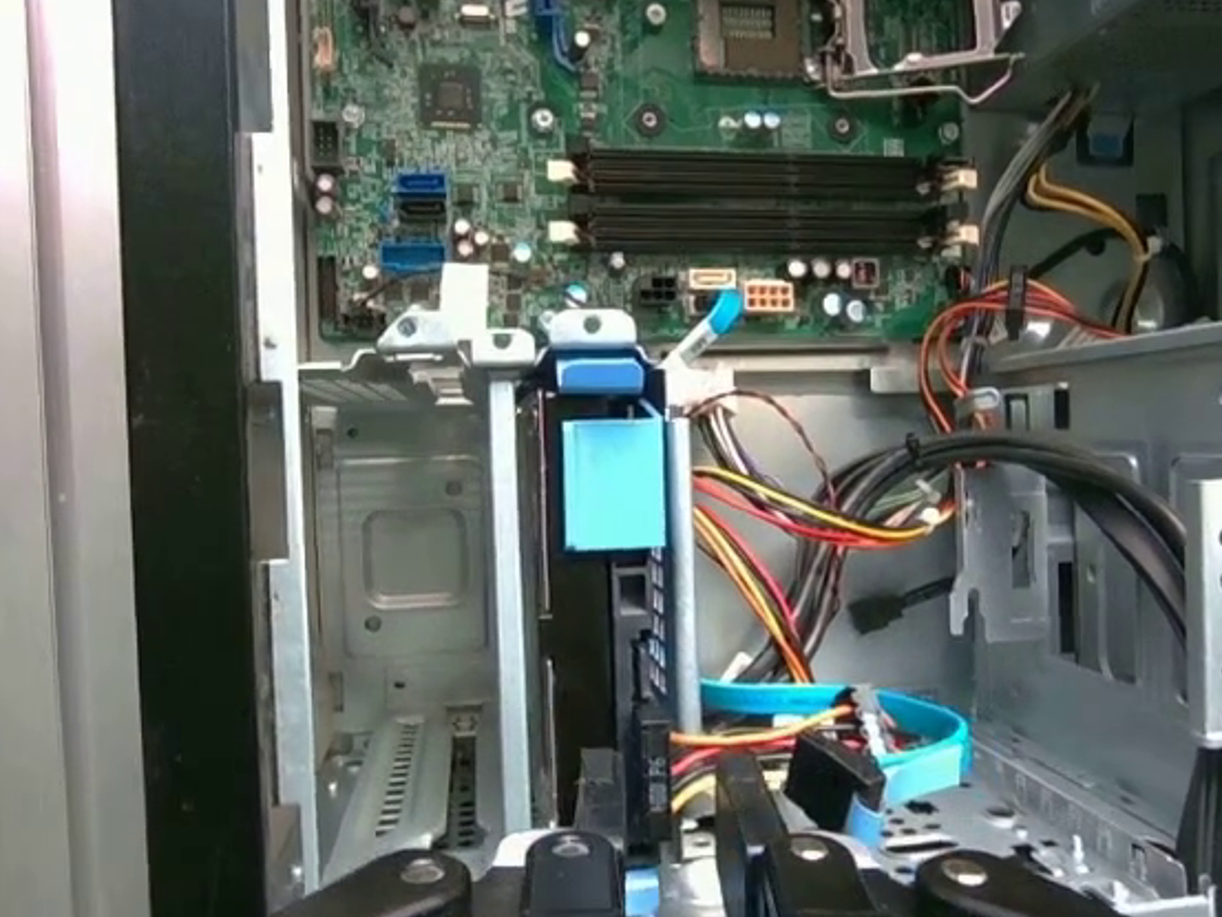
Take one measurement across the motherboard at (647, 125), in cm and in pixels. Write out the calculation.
Actual size ≈ 24.0 cm
Opposite edges: (308, 125), (962, 125)
Size in the image = 962 − 308 = 654 px
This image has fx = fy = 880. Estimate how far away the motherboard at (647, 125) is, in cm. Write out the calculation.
Depth = focal length × actual size ÷ size in the image = 880 × 24.0 ÷ 654 = 32.3 cm
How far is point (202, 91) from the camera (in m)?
0.14
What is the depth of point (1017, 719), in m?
0.32
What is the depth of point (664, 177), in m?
0.31
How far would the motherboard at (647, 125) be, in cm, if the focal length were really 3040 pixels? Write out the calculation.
Depth = focal length × actual size ÷ size in the image = 3040 × 24.0 ÷ 654 = 111.6 cm
